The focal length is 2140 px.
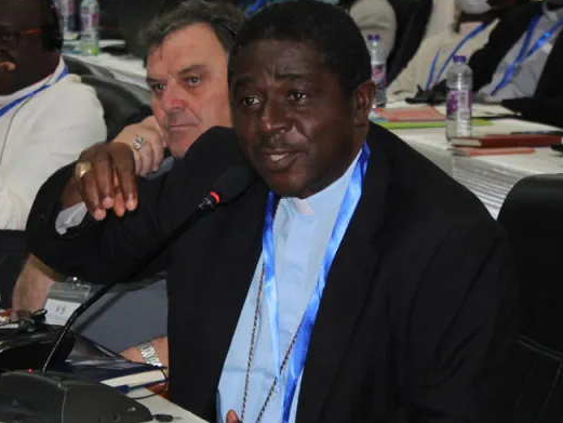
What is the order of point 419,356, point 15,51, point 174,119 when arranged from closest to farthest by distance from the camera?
point 419,356
point 174,119
point 15,51

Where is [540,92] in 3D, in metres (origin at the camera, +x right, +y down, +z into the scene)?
(1.00, -0.46, 8.26)

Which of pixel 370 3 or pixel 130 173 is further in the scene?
pixel 370 3

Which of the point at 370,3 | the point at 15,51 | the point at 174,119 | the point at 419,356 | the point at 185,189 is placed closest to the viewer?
the point at 419,356

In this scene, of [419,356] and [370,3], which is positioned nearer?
[419,356]

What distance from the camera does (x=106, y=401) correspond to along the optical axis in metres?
2.65

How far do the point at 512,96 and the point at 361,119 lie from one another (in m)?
5.73

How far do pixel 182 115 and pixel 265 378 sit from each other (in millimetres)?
1324

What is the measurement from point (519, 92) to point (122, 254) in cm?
522

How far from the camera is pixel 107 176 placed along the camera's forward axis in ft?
10.9

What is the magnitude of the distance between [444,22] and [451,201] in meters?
8.13

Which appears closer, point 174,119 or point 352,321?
point 352,321

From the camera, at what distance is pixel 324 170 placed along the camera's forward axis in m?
3.07

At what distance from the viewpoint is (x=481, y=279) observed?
2879 millimetres

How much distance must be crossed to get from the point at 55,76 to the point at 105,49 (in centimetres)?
636

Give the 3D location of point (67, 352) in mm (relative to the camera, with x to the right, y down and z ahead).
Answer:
(-307, 201, 3064)

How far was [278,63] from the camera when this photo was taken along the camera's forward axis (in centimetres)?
299

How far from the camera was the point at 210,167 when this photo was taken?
141 inches

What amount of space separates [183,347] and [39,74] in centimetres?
320

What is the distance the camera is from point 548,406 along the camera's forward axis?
10.3ft

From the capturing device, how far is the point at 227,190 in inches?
120

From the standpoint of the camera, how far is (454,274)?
2.90m

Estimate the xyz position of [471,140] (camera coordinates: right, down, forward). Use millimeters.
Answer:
(528, -198, 5931)
